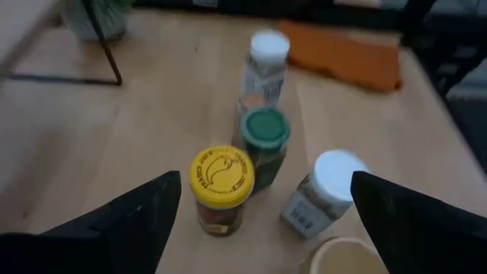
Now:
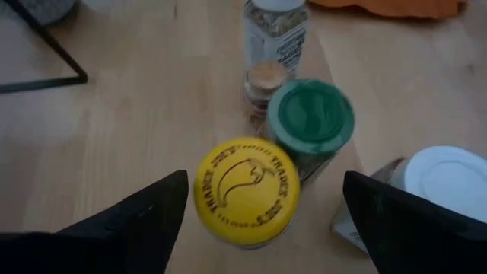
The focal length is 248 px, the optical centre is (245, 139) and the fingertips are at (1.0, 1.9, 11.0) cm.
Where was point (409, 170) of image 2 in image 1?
[317, 162]
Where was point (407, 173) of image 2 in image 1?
[315, 162]
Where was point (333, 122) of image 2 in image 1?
[277, 132]
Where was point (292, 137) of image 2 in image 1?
[252, 138]
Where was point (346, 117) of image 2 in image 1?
[286, 130]
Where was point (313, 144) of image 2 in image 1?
[263, 143]
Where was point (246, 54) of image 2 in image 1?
[242, 87]
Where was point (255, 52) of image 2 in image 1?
[248, 86]
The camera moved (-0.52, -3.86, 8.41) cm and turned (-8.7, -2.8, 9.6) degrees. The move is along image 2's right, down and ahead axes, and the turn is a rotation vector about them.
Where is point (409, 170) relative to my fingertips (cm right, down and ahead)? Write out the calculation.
Match in image 1: (317, 162)
Lens distortion: small
Without the rotation = (317, 162) rotated by (8.7, 2.8, -9.6) degrees = (330, 111)
Shift in x = 330 - 409 = -79 px
Pixels from centre = 330 - 245 = 85 px
Depth = (focal length * move right - pixels from centre * move ahead) / shift = (248 * (-0.52) - 85 * 8.41) / (-79) = (-128.96 - 714.85) / (-79) = -843.81 / (-79) = 10.7 cm
Right of the camera = (x - centre x) * depth / focal length = (409 - 245) * 10.7 / 248 = 7.1 cm
Down from the camera = (y - centre y) * depth / focal length = (170 - 139) * 10.7 / 248 = 1.3 cm
From the fingertips = (right, down, depth) - fingertips = (7.1, 1.3, 10.7) - (1.0, 1.9, 11.0) = (6.1, -0.6, -0.3) cm
Would closing now pinch that exact spot? no
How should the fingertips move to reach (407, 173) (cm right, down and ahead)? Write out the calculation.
Match in image 1: (315, 162)
Lens distortion: small
Without the rotation = (315, 162) rotated by (8.7, 2.8, -9.6) degrees = (328, 111)
Shift in x = 328 - 407 = -79 px
Pixels from centre = 328 - 245 = 83 px
Depth = (focal length * move right - pixels from centre * move ahead) / shift = (248 * (-0.52) - 83 * 8.41) / (-79) = (-128.96 - 698.03) / (-79) = -826.99 / (-79) = 10.5 cm
Right of the camera ~ 7.0 cm
Down from the camera ~ 1.5 cm
From the fingertips = (right, down, depth) - fingertips = (7.0, 1.5, 10.5) - (1.0, 1.9, 11.0) = (6.0, -0.4, -0.5) cm
Would closing now pinch that exact spot? no
